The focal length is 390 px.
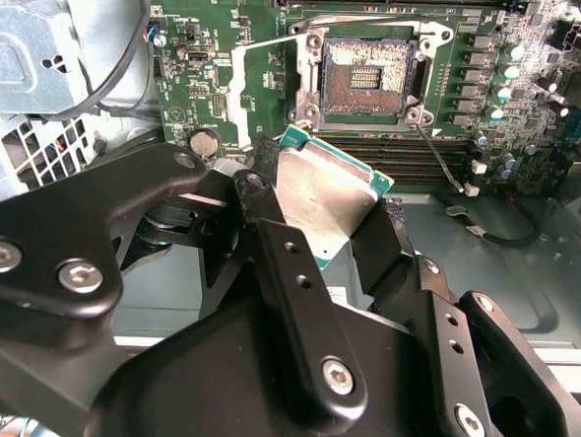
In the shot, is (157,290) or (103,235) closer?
(103,235)

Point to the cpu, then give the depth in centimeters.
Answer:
(329,194), 14.7 centimeters

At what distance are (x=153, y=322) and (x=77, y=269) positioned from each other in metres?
0.15

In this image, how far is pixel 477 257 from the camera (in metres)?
0.26

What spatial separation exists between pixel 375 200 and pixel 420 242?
0.14 m

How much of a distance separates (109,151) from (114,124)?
0.84 inches

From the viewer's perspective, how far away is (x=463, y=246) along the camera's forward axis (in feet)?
0.88

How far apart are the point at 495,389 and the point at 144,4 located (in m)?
0.25

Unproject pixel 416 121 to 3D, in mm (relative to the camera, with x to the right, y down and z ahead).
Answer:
(88, -67, 268)

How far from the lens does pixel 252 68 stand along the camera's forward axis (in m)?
0.26

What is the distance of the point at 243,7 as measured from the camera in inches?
9.25

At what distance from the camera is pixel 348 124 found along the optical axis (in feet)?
0.91

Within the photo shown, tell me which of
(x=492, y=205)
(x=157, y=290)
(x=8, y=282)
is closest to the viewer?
(x=8, y=282)

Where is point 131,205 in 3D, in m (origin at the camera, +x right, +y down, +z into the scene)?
(-0.035, -0.003, 0.085)

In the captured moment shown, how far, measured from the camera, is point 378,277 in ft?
0.41

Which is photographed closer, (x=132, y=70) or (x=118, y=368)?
(x=118, y=368)

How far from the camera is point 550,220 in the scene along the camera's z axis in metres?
0.27

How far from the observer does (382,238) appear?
0.13 metres

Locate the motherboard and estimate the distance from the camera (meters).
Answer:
(229,33), 0.244 meters
